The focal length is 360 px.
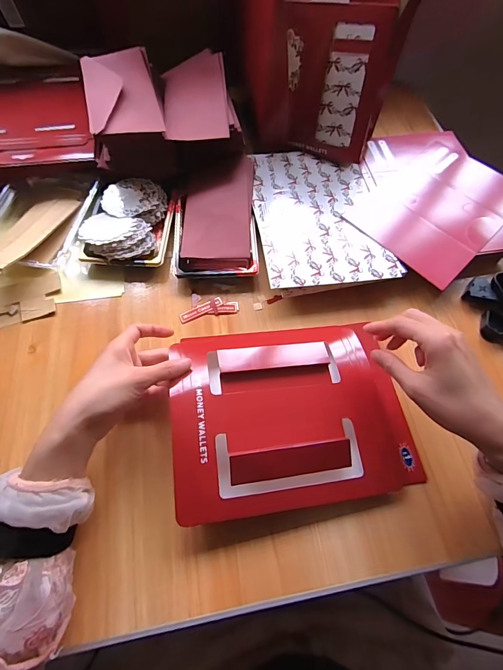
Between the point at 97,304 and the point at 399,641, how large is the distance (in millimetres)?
572

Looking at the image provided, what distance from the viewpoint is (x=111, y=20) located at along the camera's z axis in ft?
1.899

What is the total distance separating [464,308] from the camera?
48.2 centimetres

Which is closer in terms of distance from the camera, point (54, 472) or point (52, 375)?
point (54, 472)

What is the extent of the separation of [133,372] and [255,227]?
27.2cm

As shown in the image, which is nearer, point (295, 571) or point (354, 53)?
point (295, 571)

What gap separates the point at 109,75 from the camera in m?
0.503

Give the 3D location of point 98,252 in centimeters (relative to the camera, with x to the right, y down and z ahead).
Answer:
(-20.3, -11.0, 47.6)

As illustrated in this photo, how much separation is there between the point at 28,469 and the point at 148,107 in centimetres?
47.3

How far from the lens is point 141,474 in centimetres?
38.2

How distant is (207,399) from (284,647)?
340 mm

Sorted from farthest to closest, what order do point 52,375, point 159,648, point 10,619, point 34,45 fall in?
1. point 34,45
2. point 159,648
3. point 52,375
4. point 10,619

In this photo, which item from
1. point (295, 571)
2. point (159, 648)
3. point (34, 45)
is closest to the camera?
point (295, 571)

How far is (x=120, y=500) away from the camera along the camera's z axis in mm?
372

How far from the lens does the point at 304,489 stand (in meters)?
0.364

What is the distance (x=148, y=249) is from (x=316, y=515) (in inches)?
15.11

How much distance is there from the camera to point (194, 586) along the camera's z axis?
34.0 cm

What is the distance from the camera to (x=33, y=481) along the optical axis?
0.300 metres

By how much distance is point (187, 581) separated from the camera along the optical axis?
342mm

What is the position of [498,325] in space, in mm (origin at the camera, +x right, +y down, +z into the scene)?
(322, -14, 461)

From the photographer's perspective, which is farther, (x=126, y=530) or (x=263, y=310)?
(x=263, y=310)

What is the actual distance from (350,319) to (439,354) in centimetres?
16.8

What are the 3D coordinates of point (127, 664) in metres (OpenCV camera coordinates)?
(-0.162, 0.428, 0.493)
